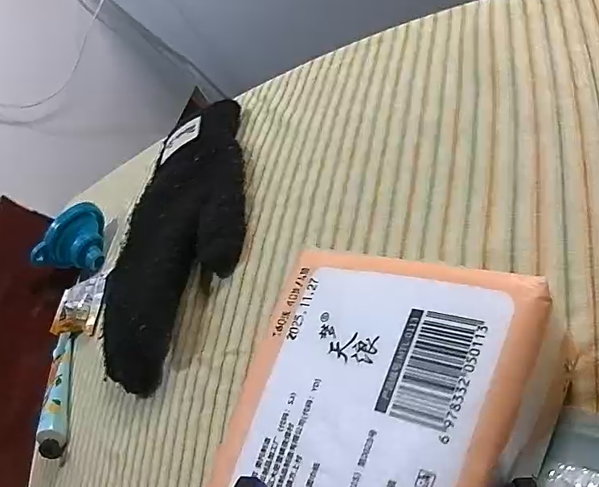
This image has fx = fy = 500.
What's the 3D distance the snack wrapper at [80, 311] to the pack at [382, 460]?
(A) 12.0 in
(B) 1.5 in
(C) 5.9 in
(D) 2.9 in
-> A
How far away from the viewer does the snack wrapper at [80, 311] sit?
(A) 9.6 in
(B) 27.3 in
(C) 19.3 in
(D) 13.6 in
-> D
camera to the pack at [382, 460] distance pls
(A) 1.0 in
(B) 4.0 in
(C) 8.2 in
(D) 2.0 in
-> B
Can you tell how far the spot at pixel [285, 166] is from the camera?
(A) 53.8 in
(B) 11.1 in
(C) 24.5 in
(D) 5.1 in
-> B
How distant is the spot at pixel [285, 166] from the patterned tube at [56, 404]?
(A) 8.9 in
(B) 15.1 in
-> A
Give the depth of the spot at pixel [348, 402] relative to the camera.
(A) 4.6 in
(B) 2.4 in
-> A
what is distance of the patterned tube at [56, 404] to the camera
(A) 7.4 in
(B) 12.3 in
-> B
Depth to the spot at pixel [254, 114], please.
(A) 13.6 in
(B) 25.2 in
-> A
